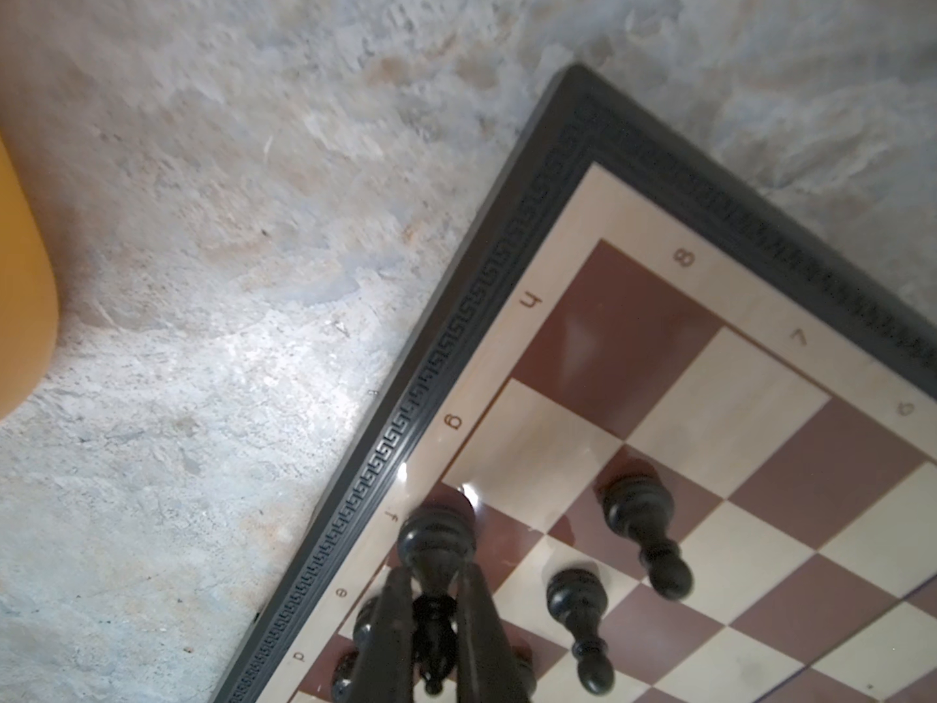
(1) If the board at [648, 329] slid sideways at a constant speed, which way, right or left, would get it out of the photo sooner?
(1) left
(2) right
Solution: 2
(2) Which border of the frame, left or right, lies nearest the black pawn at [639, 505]?
(1) right
(2) left
Solution: 1
(3) To set a sponge in the same half of the image as the black pawn, should the robot put it in the left or right half?
(1) left
(2) right
Solution: 2
